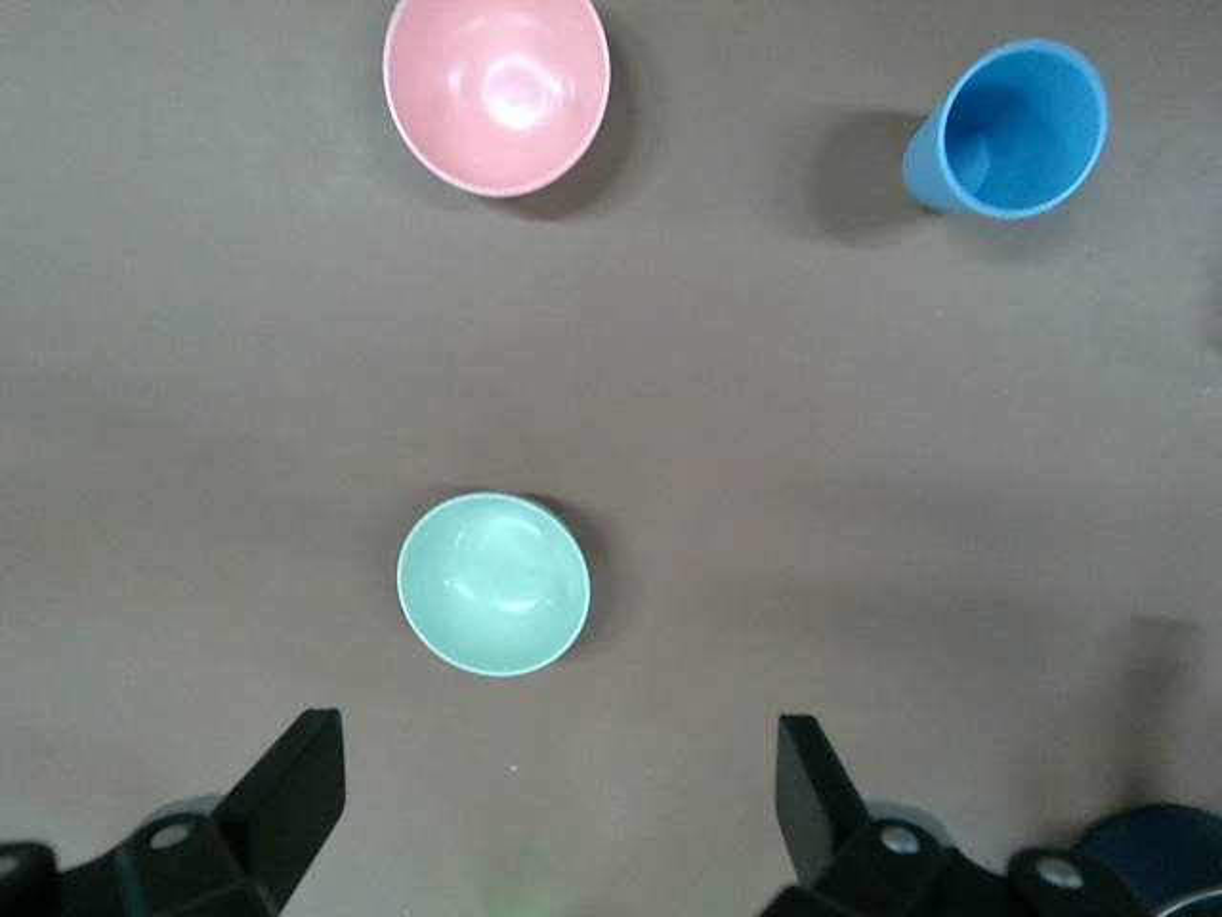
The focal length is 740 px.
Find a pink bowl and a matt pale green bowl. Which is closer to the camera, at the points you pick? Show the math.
Pink bowl: pixel (499, 85), depth ~ 47.5 cm
Matt pale green bowl: pixel (493, 577), depth ~ 55.8 cm
Depths: 47.5 < 55.8
Answer: pink bowl
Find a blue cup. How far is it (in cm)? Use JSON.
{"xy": [1012, 142], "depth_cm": 44.3}
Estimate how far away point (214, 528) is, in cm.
57.0
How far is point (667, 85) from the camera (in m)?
0.47
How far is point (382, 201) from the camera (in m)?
0.50
